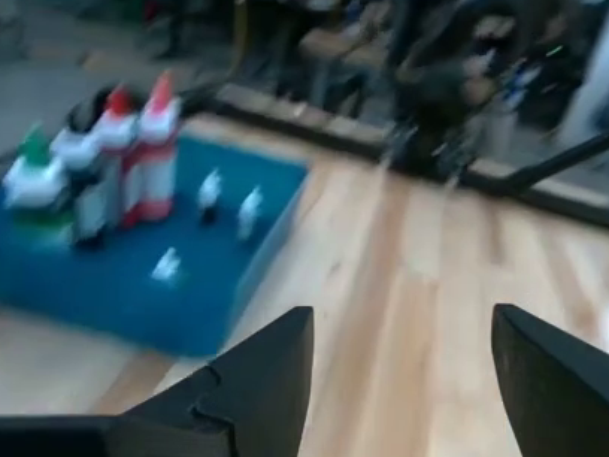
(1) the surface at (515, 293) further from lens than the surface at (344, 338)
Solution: yes
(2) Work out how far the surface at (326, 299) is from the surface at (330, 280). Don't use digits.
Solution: three centimetres
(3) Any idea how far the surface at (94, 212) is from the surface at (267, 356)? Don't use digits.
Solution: thirty-seven centimetres
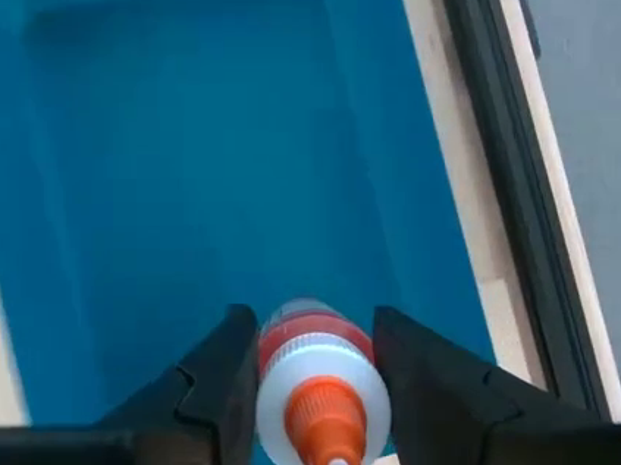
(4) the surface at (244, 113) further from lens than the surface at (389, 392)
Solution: yes
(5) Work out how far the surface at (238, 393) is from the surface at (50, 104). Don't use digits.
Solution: twenty-three centimetres
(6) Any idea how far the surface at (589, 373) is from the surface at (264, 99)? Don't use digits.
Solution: twenty-four centimetres
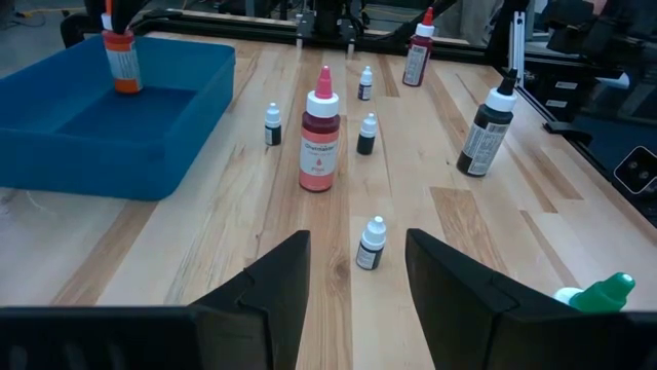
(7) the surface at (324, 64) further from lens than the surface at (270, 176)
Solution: yes
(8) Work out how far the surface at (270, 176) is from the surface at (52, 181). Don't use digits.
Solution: nineteen centimetres
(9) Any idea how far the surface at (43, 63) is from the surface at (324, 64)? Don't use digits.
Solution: forty-two centimetres
